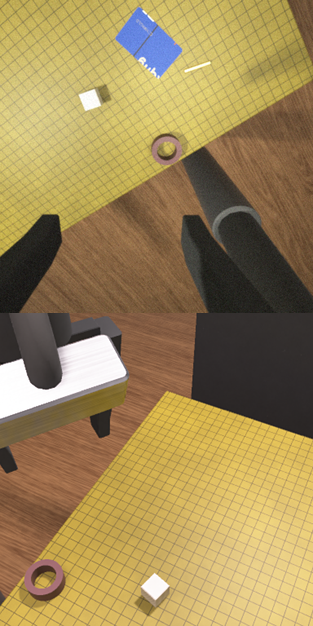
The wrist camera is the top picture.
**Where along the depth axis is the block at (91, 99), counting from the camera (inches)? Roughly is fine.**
14 inches

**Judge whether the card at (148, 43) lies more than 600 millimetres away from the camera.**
no

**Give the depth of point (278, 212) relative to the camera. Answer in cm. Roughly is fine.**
144 centimetres

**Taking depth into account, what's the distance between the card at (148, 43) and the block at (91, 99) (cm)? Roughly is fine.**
12 centimetres

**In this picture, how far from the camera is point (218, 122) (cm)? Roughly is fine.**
40 centimetres

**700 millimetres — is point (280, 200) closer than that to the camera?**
no

